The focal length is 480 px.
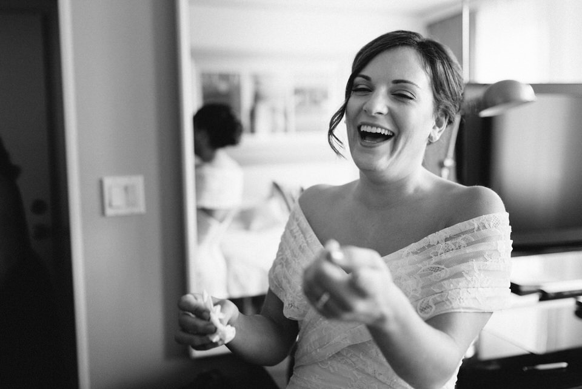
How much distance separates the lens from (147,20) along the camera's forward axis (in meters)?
1.45

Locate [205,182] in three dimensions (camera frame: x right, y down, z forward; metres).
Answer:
(-0.27, -0.04, 1.53)

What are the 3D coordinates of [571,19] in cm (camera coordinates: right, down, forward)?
(125, -78, 212)

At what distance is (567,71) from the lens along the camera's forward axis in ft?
6.91

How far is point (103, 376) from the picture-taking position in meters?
1.49

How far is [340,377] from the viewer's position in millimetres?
1031

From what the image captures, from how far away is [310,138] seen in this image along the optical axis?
61.7 inches

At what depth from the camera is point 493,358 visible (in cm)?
147

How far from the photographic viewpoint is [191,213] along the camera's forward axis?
1501 mm

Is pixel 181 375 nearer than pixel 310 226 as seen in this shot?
No

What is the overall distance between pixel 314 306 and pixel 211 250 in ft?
3.18

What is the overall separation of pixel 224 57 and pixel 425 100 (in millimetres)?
725

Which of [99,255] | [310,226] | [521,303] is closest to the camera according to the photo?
[310,226]

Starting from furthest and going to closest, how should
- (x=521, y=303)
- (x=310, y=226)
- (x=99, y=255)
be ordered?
(x=521, y=303) → (x=99, y=255) → (x=310, y=226)

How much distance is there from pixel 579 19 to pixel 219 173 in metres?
1.76

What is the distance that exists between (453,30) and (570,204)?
0.71m

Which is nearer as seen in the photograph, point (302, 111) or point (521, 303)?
point (302, 111)

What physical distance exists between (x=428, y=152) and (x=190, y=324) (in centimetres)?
85

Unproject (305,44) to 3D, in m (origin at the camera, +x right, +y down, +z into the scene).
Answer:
(0.05, -0.48, 1.53)

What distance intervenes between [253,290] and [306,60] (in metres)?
0.77

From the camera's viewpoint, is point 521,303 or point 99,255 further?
point 521,303

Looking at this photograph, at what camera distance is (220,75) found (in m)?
1.47

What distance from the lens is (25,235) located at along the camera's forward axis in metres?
1.38
